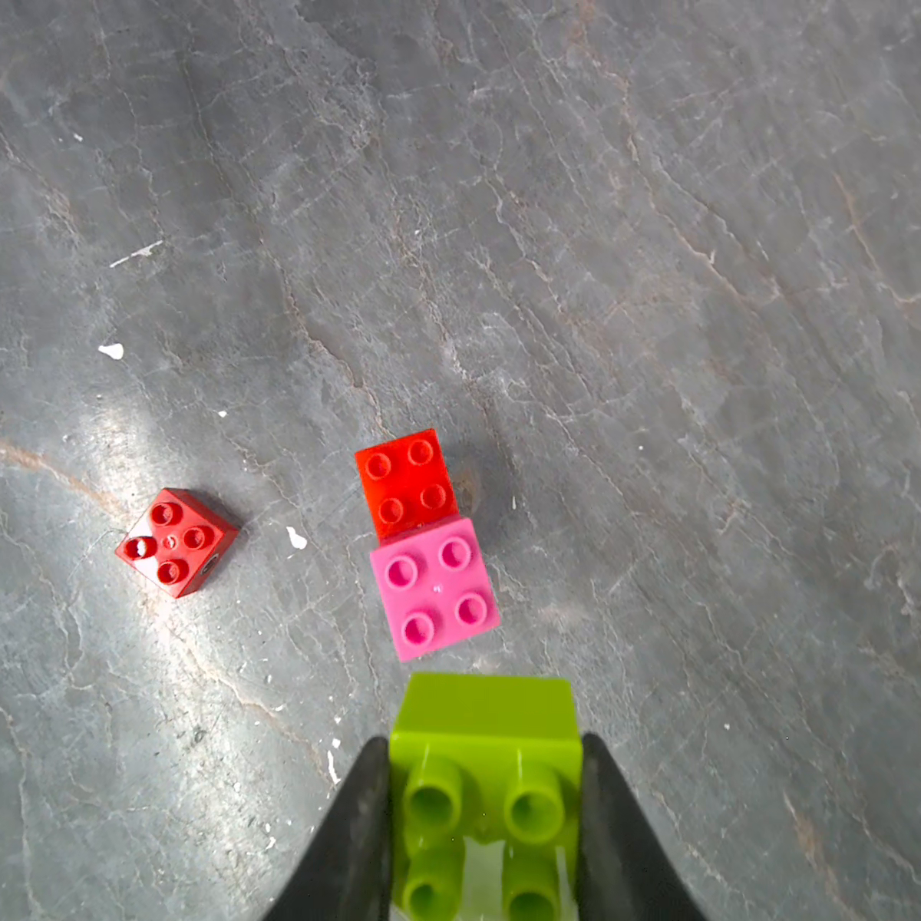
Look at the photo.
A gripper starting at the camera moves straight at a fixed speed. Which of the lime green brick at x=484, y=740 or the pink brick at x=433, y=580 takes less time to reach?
the lime green brick

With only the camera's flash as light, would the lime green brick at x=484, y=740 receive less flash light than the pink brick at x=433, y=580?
no

